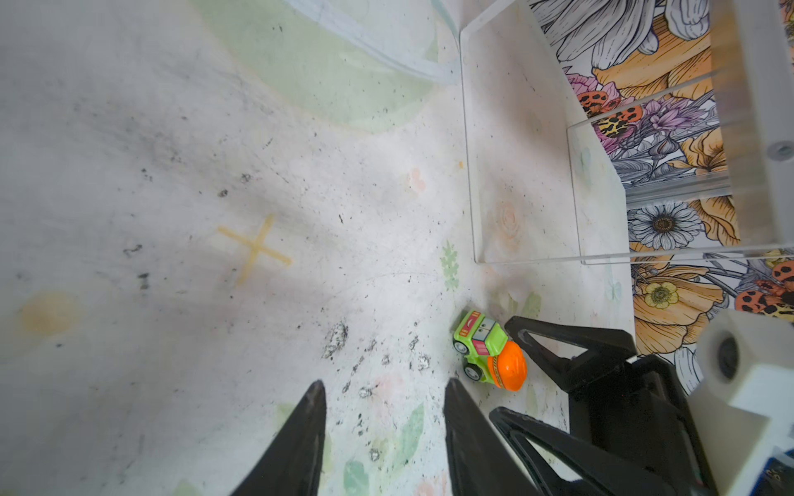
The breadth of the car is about 5.6 cm.
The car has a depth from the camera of 18.9 cm.
